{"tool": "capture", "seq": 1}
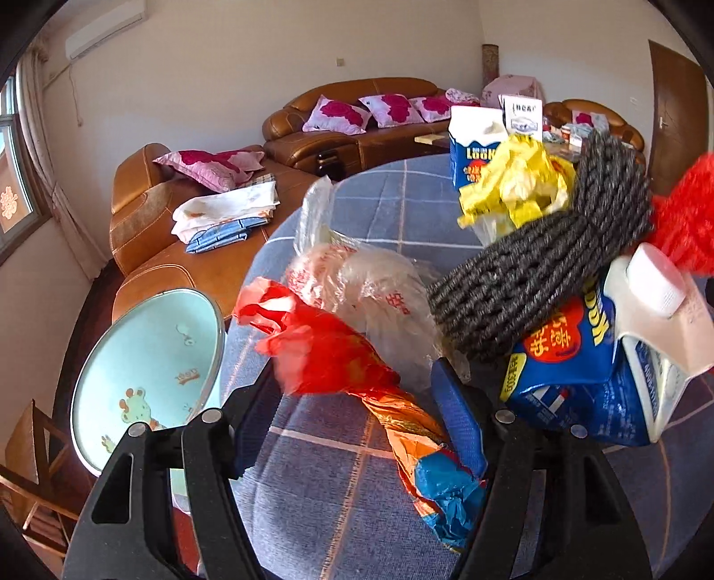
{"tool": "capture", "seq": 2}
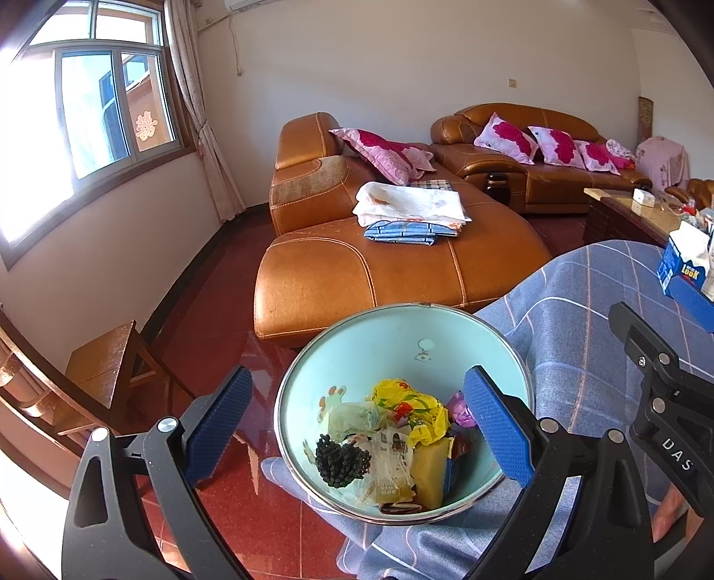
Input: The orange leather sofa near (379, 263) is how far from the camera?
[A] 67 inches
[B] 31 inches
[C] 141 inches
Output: B
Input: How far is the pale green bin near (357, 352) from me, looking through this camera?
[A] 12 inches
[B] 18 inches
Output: A
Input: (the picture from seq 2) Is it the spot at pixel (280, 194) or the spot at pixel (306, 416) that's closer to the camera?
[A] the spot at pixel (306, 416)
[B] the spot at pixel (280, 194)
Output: A
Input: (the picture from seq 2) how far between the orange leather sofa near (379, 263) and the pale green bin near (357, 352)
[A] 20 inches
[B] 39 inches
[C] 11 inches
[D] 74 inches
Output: A
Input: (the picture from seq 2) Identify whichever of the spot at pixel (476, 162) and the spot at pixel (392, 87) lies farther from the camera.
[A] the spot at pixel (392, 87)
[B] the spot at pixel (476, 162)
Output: A
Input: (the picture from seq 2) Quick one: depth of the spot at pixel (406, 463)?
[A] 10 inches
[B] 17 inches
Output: A
